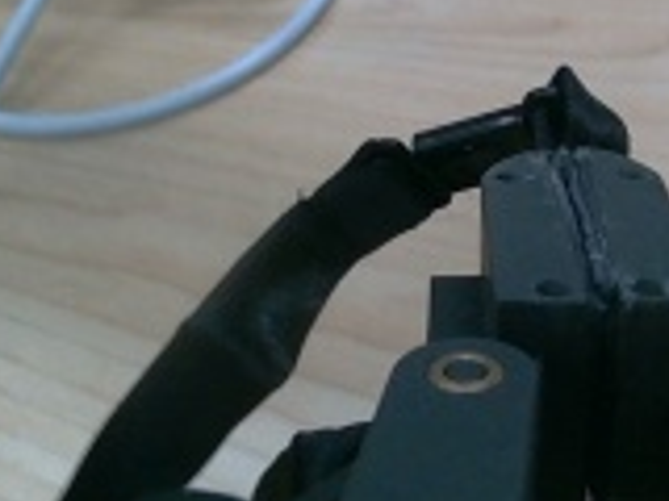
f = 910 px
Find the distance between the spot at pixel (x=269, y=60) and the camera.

25.9 cm

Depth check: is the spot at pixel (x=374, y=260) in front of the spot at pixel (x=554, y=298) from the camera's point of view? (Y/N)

N

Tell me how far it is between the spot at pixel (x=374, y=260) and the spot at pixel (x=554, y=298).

12.9 cm

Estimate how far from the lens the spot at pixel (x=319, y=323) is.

20.0 cm

